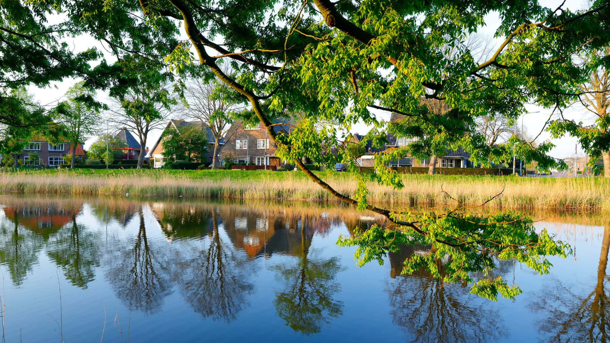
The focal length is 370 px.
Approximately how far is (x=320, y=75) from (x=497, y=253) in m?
2.83

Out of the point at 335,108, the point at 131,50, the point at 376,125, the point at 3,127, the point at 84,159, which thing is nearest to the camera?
the point at 335,108

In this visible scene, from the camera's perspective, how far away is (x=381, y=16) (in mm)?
3689

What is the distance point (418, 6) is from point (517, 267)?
5545mm

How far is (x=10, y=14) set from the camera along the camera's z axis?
8023 mm

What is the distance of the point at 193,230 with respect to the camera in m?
10.3

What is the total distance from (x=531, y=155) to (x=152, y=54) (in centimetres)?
843

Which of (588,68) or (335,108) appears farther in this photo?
(588,68)

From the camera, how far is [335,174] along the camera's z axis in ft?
13.4

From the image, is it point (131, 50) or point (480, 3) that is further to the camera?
point (131, 50)

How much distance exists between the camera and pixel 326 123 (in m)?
3.89

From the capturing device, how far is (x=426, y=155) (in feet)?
25.3

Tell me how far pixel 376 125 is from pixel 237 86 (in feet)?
5.98

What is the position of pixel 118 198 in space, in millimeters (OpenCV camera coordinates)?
(-9234, 1333, 18312)

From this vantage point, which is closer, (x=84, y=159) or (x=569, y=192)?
(x=569, y=192)

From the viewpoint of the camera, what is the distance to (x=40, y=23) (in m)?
8.90

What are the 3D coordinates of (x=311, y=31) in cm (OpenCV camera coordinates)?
(12, -243, 643)

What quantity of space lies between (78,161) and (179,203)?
5544cm

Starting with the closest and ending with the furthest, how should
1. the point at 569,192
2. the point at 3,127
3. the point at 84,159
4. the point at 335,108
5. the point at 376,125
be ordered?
the point at 335,108, the point at 376,125, the point at 569,192, the point at 3,127, the point at 84,159

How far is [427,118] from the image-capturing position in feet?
21.7

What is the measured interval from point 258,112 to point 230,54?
839 mm

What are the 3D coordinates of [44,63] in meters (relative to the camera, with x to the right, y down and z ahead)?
(-5.97, -2.48, 8.45)

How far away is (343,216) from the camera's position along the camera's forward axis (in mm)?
13188
